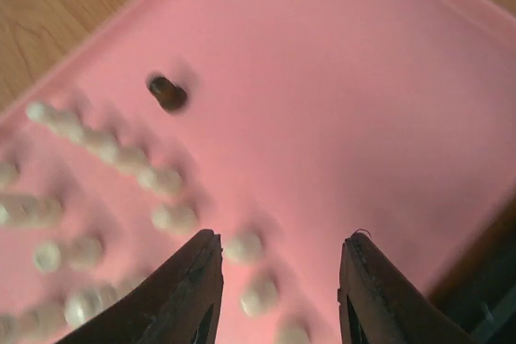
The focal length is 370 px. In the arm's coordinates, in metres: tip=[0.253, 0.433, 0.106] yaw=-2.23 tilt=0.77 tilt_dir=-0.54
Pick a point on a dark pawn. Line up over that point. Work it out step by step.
Dark pawn: at (171, 96)
Where the gripper would land: (305, 246)
Error right in the picture: about -0.069 m
Error up in the picture: about 0.076 m
Picture right, in the arm's axes = (cos(yaw), sin(yaw)) = (cos(-2.23), sin(-2.23)) = (-0.612, -0.790)
Picture up, in the arm's axes = (-sin(yaw), cos(yaw)) = (0.790, -0.612)
Move = error right * picture right + error up * picture up = -0.069 * (-0.612, -0.790) + 0.076 * (0.790, -0.612) = (0.102, 0.008) m
New position = tip + move = (0.253, 0.433) + (0.102, 0.008) = (0.355, 0.441) m
Distance to move = sqrt(0.102^2 + 0.008^2) = 0.102 m
Lined up before the move (within 0.02 m)? 0.102 >= 0.02, so no
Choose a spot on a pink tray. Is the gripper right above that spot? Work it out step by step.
Pink tray: at (369, 96)
Where the gripper would land: (305, 246)
Error right in the picture: about 0.036 m
Error up in the picture: about 0.078 m
Picture right, in the arm's axes = (cos(yaw), sin(yaw)) = (cos(-2.23), sin(-2.23)) = (-0.612, -0.790)
Picture up, in the arm's axes = (-sin(yaw), cos(yaw)) = (0.790, -0.612)
Move = error right * picture right + error up * picture up = 0.036 * (-0.612, -0.790) + 0.078 * (0.790, -0.612) = (0.040, -0.076) m
New position = tip + move = (0.253, 0.433) + (0.040, -0.076) = (0.293, 0.357) m
Distance to move = sqrt(0.040^2 + (-0.076)^2) = 0.086 m
Lined up (within 0.02 m)? 0.086 >= 0.02, so no
